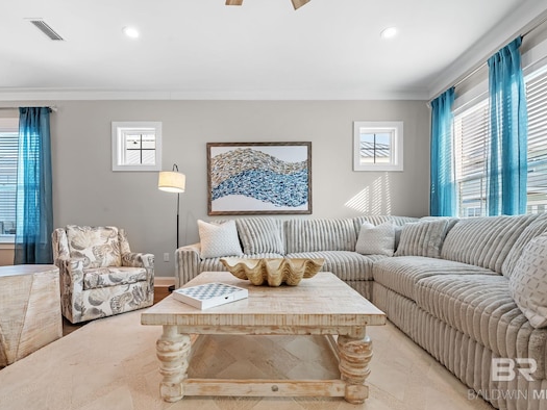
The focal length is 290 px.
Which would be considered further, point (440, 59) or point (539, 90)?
point (440, 59)

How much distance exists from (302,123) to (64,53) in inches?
108

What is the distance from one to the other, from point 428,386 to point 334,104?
10.7ft

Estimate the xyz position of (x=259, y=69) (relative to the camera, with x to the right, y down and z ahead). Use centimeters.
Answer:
(-16, -154, 323)

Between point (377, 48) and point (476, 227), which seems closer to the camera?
point (476, 227)

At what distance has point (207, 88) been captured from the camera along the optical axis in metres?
3.69

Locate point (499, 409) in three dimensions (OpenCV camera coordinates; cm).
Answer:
(101, 92, 133)

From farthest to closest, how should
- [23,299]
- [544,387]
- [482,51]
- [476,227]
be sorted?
1. [482,51]
2. [476,227]
3. [23,299]
4. [544,387]

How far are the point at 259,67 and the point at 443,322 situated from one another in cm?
291

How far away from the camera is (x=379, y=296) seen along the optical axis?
8.62 ft

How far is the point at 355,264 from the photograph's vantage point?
2.79 metres

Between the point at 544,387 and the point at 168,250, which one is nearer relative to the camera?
the point at 544,387

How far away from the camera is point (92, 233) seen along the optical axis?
9.61 ft

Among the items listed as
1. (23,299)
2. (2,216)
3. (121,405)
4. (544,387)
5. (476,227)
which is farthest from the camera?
(2,216)

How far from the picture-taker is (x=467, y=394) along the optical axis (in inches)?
58.0

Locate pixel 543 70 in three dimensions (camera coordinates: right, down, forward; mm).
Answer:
(2113, -1059, 2325)

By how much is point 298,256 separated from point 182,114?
238 centimetres

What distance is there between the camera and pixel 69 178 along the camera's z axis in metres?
3.69

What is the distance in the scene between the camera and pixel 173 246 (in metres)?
3.74

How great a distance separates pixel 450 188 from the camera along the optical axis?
343cm

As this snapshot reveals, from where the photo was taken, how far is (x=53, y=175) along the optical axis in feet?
12.0

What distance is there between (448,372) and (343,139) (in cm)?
283

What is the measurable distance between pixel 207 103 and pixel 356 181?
2.24m
